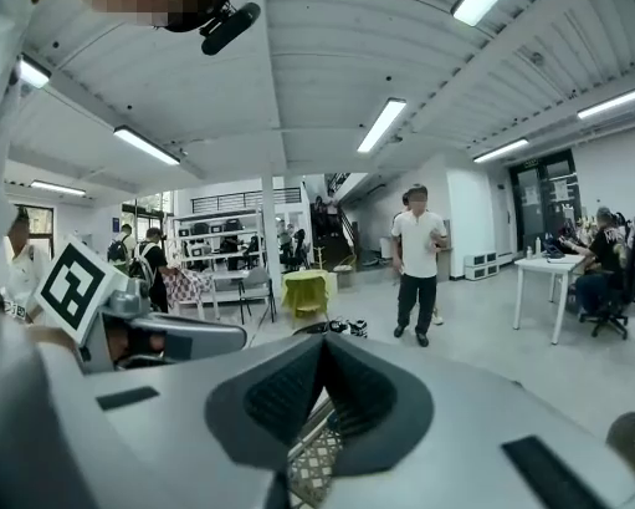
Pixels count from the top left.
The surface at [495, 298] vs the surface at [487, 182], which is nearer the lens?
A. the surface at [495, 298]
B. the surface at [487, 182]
A
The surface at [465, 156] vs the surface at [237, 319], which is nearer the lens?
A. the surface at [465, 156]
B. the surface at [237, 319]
B
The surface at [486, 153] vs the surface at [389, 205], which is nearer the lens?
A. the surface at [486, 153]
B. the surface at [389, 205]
A
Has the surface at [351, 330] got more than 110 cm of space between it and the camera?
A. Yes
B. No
A
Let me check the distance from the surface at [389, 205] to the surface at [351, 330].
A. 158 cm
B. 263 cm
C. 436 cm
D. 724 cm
C
